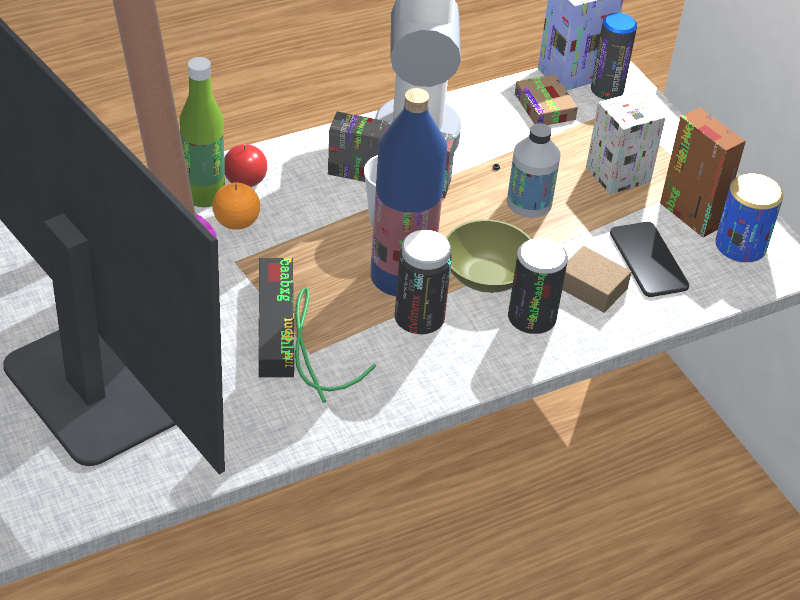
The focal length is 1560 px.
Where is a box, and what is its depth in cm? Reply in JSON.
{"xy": [595, 279], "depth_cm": 212.7}
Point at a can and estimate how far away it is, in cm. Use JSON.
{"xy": [749, 217], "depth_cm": 215.7}
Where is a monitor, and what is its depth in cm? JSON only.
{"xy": [106, 277], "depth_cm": 177.5}
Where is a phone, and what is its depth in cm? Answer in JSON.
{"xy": [649, 259], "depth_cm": 220.2}
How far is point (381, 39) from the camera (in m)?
3.63
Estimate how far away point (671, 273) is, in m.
2.18
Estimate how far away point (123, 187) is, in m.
1.62
